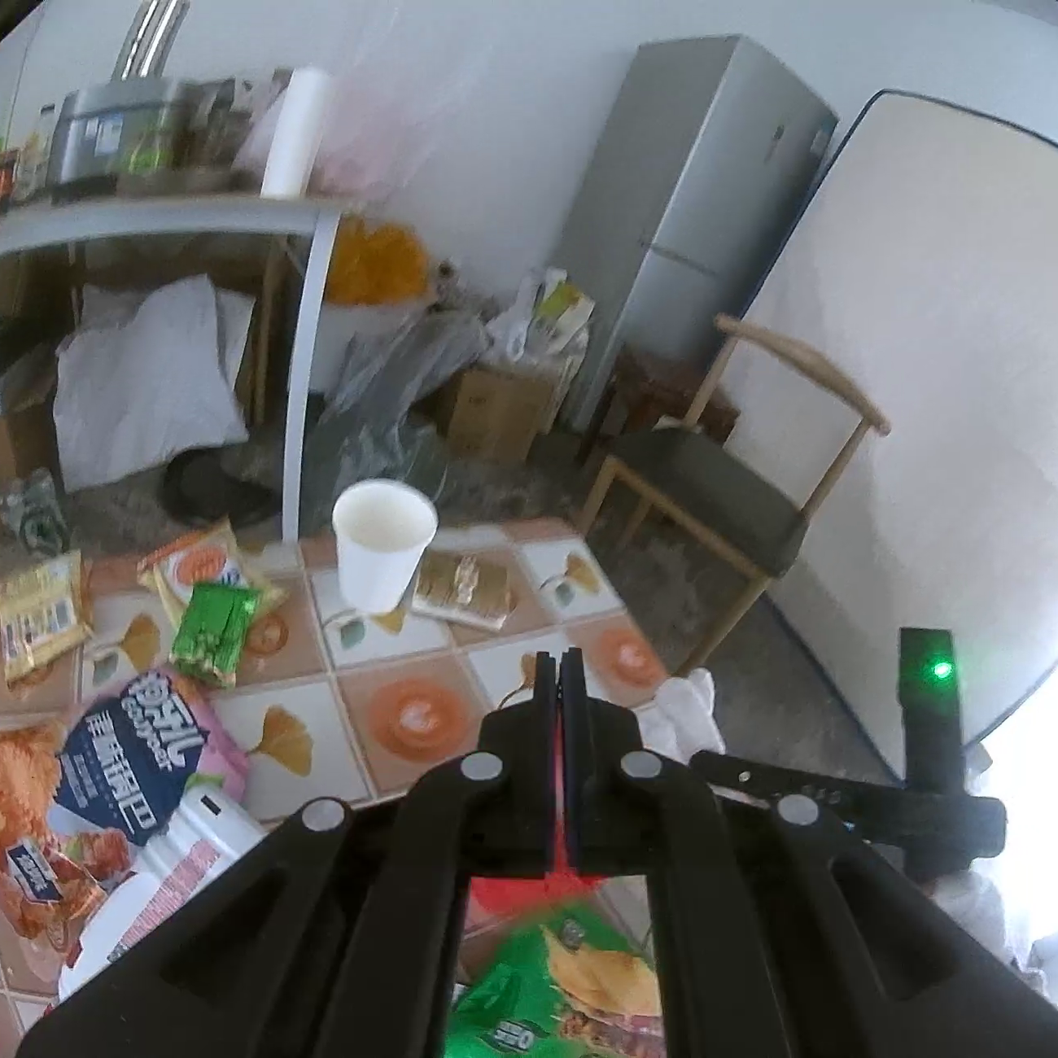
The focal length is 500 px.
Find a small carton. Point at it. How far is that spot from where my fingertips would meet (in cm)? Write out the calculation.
Where the fingertips would meet: pixel (550, 678), depth ~ 13.1 cm
Small carton: pixel (465, 587), depth ~ 39.3 cm
Forward = object depth - fingertip depth = 39.3 - 13.1 = 26.2 cm
Right of the fingertips ~ -6.8 cm
Down from the fingertips ~ -0.3 cm
Distance = sqrt(forward**2 + right**2 + down**2) = sqrt(26.2**2 + (-6.8)**2 + (-0.3)**2) = 27.1 cm
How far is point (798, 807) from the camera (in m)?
0.062
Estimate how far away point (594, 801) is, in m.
0.073
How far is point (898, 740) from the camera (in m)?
1.066
